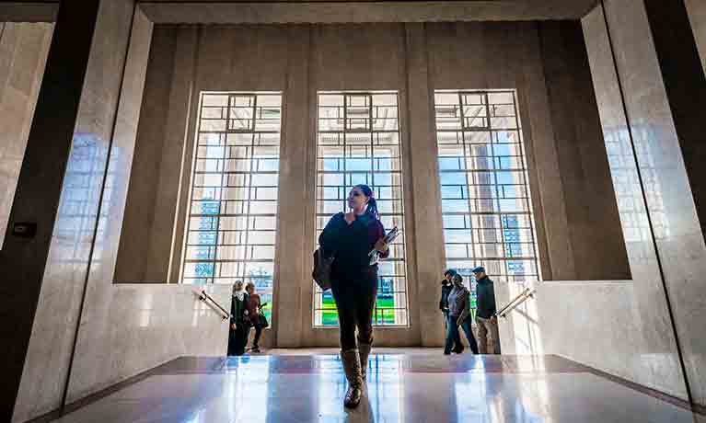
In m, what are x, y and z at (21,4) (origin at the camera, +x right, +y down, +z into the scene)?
(-2.99, -1.87, 3.09)

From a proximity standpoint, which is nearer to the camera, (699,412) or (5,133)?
(699,412)

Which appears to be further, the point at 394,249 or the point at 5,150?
the point at 394,249

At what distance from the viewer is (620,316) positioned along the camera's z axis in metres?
3.05

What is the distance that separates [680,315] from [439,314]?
7.33m

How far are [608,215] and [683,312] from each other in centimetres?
953

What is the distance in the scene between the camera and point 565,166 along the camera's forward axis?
34.6 ft

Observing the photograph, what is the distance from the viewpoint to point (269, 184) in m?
11.0

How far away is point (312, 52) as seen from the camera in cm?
1144

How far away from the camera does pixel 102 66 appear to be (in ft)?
9.39

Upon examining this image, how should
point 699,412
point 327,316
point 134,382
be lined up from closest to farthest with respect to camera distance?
point 699,412 → point 134,382 → point 327,316

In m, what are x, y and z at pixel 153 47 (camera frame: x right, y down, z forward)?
(-6.70, -5.51, 11.51)

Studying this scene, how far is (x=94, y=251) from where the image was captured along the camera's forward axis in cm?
279

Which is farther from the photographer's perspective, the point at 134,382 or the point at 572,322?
the point at 572,322

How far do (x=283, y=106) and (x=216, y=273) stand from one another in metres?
5.60

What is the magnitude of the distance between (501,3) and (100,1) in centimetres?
358

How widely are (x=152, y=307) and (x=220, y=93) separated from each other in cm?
918

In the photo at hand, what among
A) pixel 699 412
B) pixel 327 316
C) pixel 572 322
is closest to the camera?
pixel 699 412

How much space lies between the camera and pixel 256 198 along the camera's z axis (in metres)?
10.9

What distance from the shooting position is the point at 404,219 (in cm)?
1030

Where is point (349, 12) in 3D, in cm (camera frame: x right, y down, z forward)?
(-4, -202, 348)

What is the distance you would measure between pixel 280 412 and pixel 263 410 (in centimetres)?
13

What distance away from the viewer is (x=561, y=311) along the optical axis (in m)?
4.30
